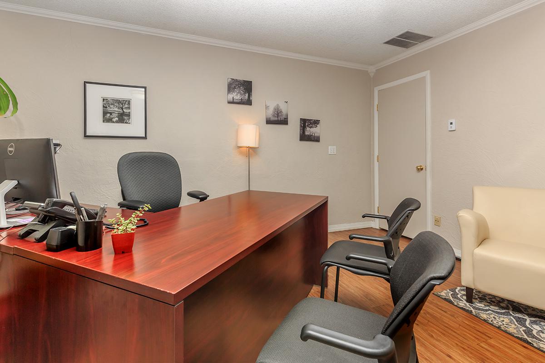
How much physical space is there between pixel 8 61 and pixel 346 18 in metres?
3.38

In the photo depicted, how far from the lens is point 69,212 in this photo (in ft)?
3.71

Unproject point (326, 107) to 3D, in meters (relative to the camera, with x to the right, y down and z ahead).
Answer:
(0.80, -1.09, 4.34)

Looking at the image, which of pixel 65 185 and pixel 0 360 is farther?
pixel 65 185

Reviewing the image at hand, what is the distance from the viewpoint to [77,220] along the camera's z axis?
987 mm

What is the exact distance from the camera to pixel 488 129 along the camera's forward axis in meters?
3.04

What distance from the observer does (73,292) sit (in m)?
0.85

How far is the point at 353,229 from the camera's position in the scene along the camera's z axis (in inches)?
180

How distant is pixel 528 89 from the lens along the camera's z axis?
2721mm

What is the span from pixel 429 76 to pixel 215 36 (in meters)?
2.66

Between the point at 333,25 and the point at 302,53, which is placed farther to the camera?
the point at 302,53

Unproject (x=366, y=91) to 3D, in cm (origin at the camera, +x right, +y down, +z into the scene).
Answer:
(147, -140, 458)

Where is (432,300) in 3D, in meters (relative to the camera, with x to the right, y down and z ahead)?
(1.25, 0.93, 2.31)

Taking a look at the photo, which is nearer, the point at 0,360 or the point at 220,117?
the point at 0,360

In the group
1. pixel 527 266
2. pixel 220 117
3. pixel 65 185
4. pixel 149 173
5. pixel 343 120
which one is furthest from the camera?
pixel 343 120

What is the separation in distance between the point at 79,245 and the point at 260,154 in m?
3.08

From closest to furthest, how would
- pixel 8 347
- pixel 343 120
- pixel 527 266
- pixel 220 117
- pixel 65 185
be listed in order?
pixel 8 347 → pixel 527 266 → pixel 65 185 → pixel 220 117 → pixel 343 120

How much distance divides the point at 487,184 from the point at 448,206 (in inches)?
20.0

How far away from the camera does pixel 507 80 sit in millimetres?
2877

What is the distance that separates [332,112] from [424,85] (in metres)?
1.24

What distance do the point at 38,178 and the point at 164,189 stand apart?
1209 mm

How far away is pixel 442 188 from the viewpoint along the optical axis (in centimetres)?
353

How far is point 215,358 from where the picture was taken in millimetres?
916
